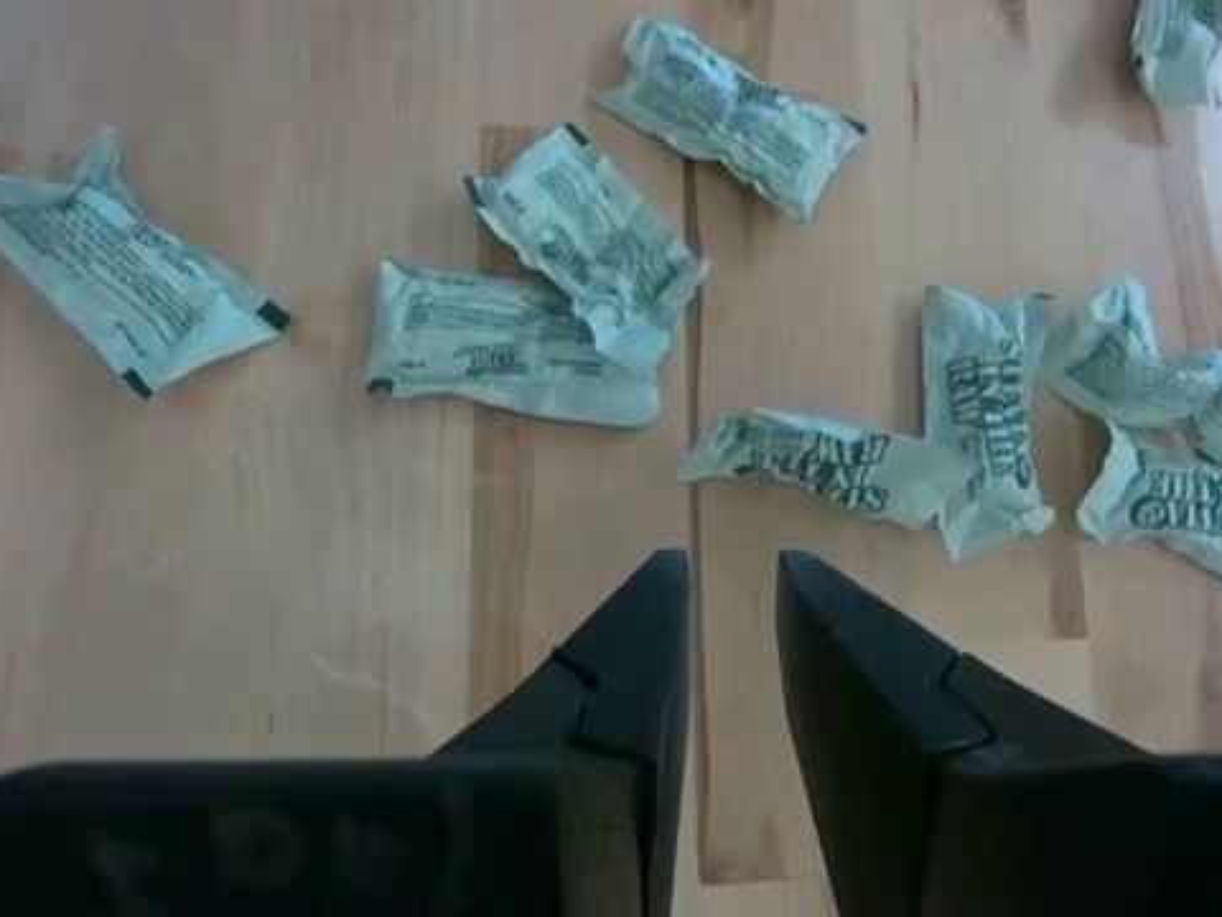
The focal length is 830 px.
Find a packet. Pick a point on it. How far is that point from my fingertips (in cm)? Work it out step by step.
Where the fingertips would meet: at (750, 596), depth: about 10.9 cm
Packet: at (691, 98), depth: about 17.5 cm
Forward = object depth - fingertip depth = 17.5 - 10.9 = 6.6 cm
Right of the fingertips: about -0.6 cm
Down from the fingertips: about -9.4 cm
Distance = sqrt(forward^2 + right^2 + down^2) = sqrt(6.6^2 + (-0.6)^2 + (-9.4)^2) = 11.5 cm
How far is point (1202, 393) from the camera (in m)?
0.179
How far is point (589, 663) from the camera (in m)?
0.074
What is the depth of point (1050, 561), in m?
0.180
